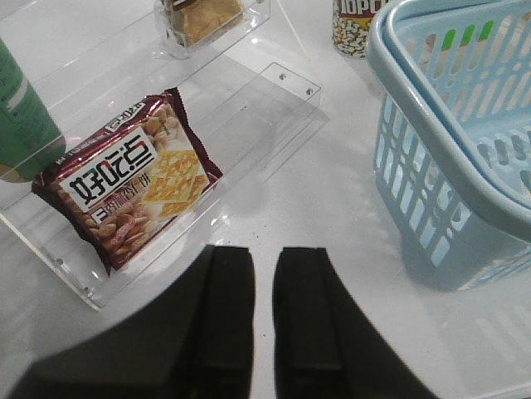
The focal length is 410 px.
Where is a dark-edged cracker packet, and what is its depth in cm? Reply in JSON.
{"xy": [144, 169], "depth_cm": 36.6}
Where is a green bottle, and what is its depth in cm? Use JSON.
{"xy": [31, 141], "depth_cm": 32.5}
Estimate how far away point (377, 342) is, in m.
0.077
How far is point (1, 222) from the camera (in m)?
0.446
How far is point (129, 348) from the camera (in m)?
0.068
